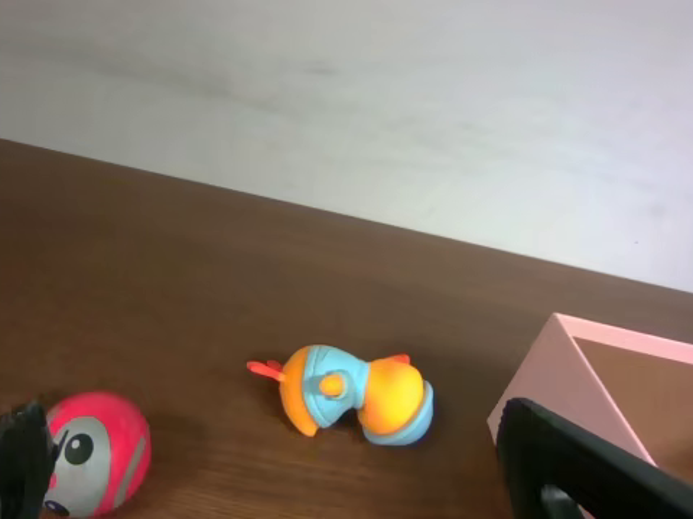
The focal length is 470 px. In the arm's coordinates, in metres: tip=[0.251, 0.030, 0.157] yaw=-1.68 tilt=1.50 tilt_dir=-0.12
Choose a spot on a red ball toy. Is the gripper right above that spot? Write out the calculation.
Red ball toy: pixel (98, 450)
Going straight down, the gripper lands: below the image
Error right in the image ≈ -0.059 m
Error up in the image ≈ 0.073 m
Image right, in the arm's axes = (cos(yaw), sin(yaw)) = (cos(-1.68), sin(-1.68)) = (-0.109, -0.994)
Image up, in the arm's axes = (-sin(yaw), cos(yaw)) = (0.994, -0.109)
Move = error right · image right + error up · image up = -0.059 · (-0.109, -0.994) + 0.073 · (0.994, -0.109) = (0.079, 0.051) m
Goal = tip + move = (0.251, 0.030) + (0.079, 0.051) = (0.330, 0.081) m
Distance to move = √(0.079² + 0.051²) = 0.094 m
Lined up (within 0.02 m)? 0.094 ≥ 0.02, so no
